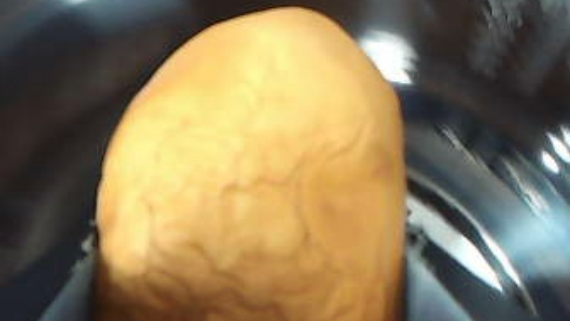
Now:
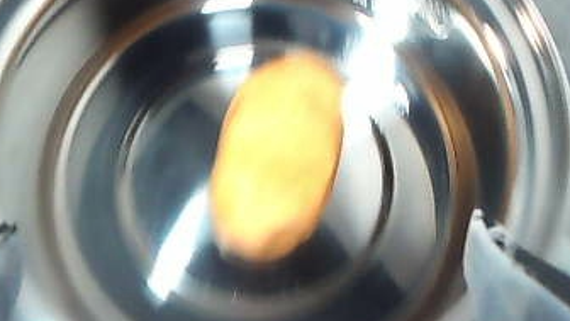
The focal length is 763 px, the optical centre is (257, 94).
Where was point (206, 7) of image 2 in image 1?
hidden
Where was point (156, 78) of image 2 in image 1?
hidden
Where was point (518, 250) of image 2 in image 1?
on the gripper
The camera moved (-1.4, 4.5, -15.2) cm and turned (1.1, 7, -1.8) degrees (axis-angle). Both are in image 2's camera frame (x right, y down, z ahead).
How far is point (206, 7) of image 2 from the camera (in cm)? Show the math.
In image 1: hidden, so can't triangulate
Depth by eye ≈ 35.9 cm
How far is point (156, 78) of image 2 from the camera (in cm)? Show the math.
In image 1: hidden, so can't triangulate
Depth by eye ≈ 38.0 cm
